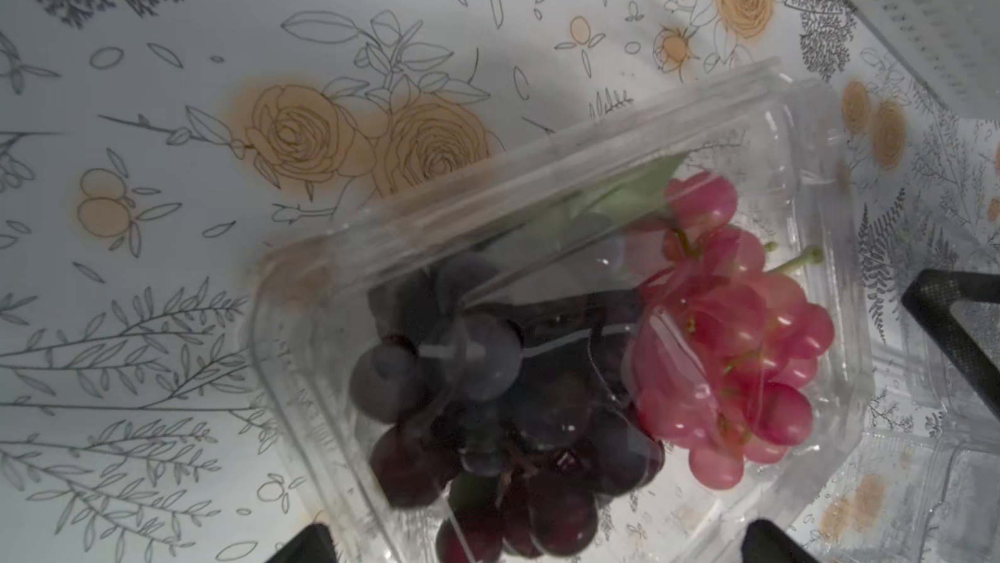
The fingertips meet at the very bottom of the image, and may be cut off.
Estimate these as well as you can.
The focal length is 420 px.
### how much do we shift the wrist sideways to center the fingers on the white perforated plastic basket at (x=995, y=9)
Use centimeters.
right by 20.7

### How far is it, along the gripper's heading, from the fingertips to the white perforated plastic basket? Use centimeters.
16.1

### Work out whether, in its camera frame, the gripper shifts up or down to point straight at the white perforated plastic basket.
up

